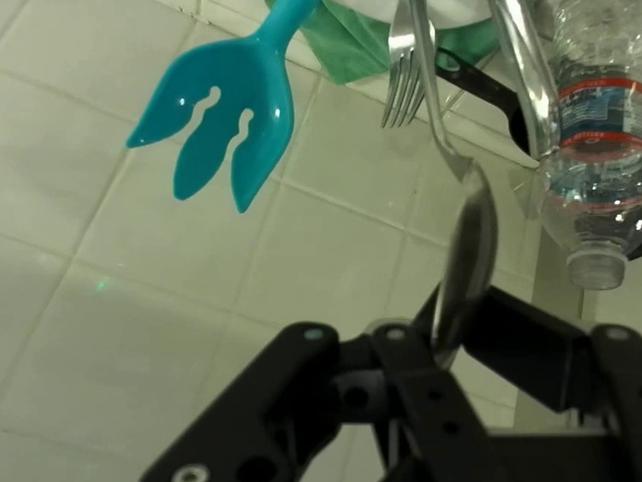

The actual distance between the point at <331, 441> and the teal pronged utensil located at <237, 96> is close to 18.8 centimeters.
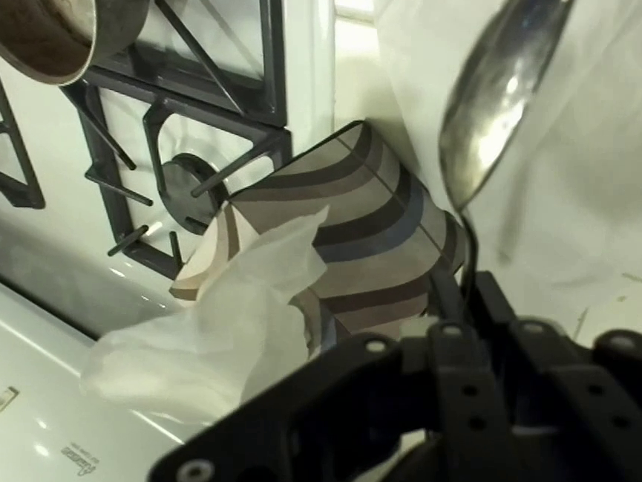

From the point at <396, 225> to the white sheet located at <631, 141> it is 13.3 centimeters.
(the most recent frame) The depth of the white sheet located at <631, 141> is 26.8 centimeters.
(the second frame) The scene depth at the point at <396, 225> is 32.3 centimeters.
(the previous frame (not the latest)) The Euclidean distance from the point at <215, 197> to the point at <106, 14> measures 17.2 centimeters.
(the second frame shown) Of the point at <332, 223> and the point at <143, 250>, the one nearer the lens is the point at <332, 223>.
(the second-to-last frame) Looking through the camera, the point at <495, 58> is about 39.3 centimeters away.
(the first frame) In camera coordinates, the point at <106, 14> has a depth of 44.7 centimeters.
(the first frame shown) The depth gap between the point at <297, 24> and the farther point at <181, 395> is 11.9 centimeters.
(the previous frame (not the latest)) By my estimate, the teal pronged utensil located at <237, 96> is 26.6 centimeters from the camera.
